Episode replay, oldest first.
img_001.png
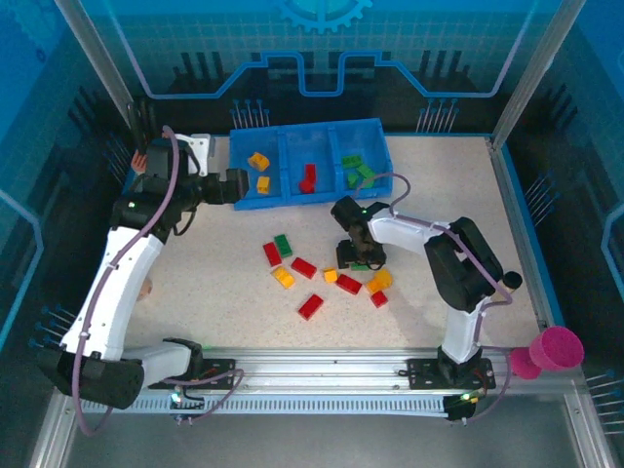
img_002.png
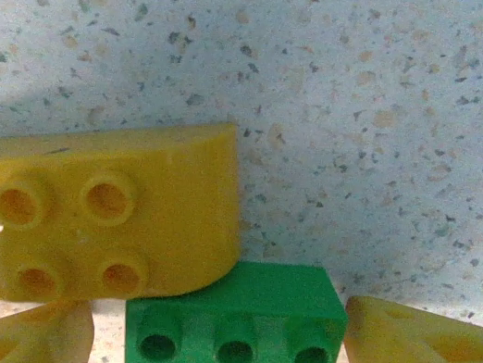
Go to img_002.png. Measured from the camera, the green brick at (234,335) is 7.3 cm away.
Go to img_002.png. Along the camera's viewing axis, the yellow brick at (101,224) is 6.6 cm out.
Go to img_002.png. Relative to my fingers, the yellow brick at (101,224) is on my left.
